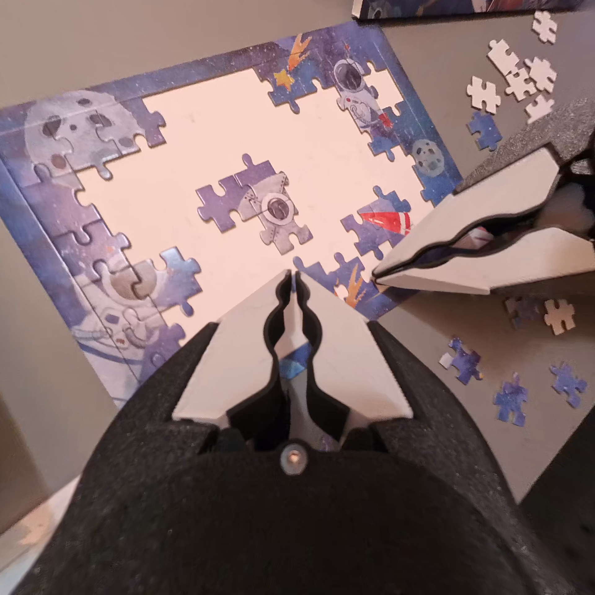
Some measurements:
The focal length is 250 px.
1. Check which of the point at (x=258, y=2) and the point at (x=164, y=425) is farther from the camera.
The point at (x=258, y=2)
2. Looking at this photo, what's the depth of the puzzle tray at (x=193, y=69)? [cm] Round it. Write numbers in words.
Seventeen centimetres
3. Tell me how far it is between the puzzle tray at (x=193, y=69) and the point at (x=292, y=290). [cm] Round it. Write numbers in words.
Seventeen centimetres
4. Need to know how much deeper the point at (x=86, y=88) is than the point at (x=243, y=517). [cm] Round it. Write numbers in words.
Eleven centimetres
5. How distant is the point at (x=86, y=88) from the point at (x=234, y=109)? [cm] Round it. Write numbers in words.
Nine centimetres
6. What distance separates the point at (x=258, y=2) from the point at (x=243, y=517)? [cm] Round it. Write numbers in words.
Thirty centimetres
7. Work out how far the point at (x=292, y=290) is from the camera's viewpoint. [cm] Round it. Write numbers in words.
Seventeen centimetres
